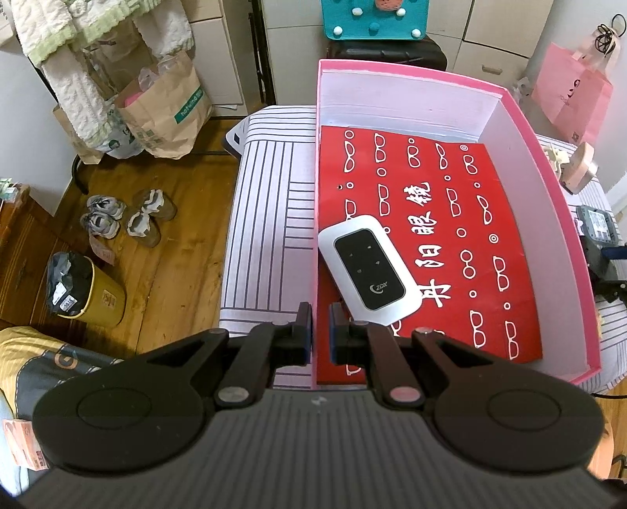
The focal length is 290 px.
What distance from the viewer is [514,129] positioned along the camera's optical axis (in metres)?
0.233

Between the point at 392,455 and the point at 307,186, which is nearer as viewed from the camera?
the point at 392,455

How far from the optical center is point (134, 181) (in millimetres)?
1150

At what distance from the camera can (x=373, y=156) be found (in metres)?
0.292

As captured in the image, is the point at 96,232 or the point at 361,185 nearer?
the point at 361,185

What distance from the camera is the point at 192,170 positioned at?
1156 mm

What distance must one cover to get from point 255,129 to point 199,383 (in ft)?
1.079

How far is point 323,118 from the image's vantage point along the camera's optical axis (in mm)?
296

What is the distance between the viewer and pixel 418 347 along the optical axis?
8.2 cm

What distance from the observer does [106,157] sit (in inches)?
48.32

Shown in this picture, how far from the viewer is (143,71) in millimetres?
779

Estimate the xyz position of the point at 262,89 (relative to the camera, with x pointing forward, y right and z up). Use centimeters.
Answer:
(121.8, -25.1, 71.6)

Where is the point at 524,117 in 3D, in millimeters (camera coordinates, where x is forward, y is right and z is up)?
(216, 205, 124)

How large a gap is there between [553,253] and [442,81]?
0.640ft

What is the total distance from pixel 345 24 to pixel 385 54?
0.141 meters

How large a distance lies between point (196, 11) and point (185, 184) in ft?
2.369

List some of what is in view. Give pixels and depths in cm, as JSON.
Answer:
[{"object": "bin", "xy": [86, 290], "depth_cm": 67.4}, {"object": "pink box", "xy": [551, 176], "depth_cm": 19.1}, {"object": "white pocket router", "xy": [366, 270], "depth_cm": 23.5}]

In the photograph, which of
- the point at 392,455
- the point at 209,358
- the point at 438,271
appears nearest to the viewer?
the point at 392,455
